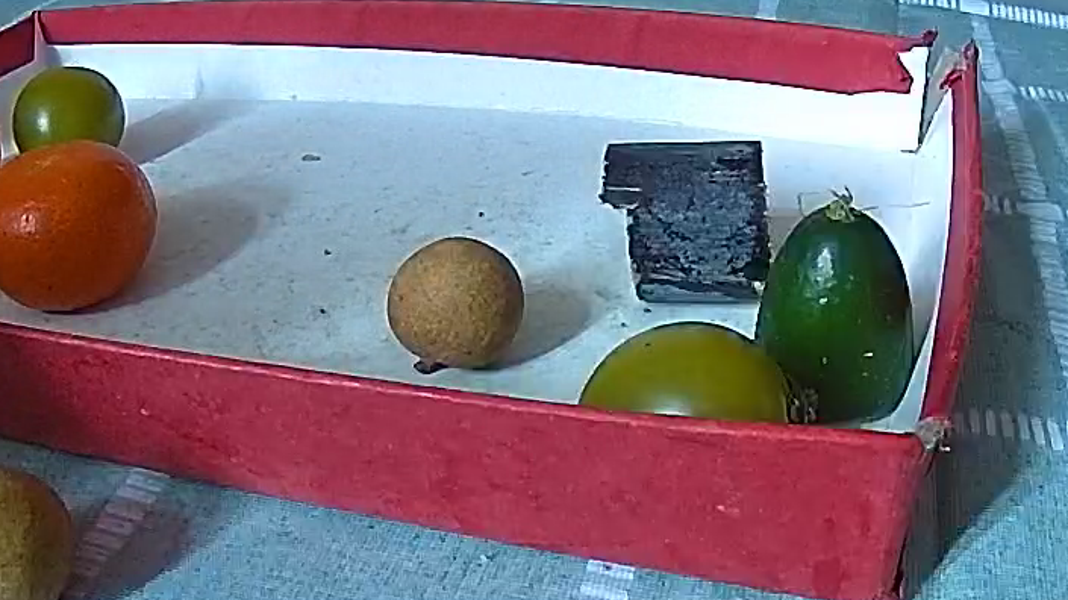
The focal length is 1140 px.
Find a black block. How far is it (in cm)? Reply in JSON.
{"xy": [691, 220], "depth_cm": 22.9}
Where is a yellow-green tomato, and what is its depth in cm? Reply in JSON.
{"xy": [687, 376], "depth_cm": 17.8}
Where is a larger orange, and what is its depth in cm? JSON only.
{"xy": [65, 228], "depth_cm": 23.4}
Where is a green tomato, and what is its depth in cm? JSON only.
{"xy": [70, 106], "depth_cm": 29.6}
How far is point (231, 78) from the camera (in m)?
0.355
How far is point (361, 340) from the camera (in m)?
0.241
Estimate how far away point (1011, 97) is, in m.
0.366
